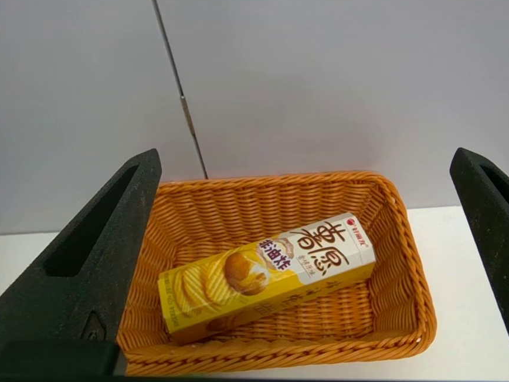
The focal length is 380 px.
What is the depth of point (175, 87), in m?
0.342
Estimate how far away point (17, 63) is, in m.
0.314
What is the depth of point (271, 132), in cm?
38.9
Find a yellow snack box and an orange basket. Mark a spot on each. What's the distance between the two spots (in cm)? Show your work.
Yellow snack box: pixel (290, 267), depth ~ 37.9 cm
Orange basket: pixel (369, 323), depth ~ 40.3 cm
Difference in the image plane ~ 10.7 cm
Depth difference = 40.3 - 37.9 = 2.4 cm
Straight-line distance = sqrt(difference in the image plane**2 + depth difference**2) = sqrt(10.7**2 + 2.4**2) = 11.0 cm
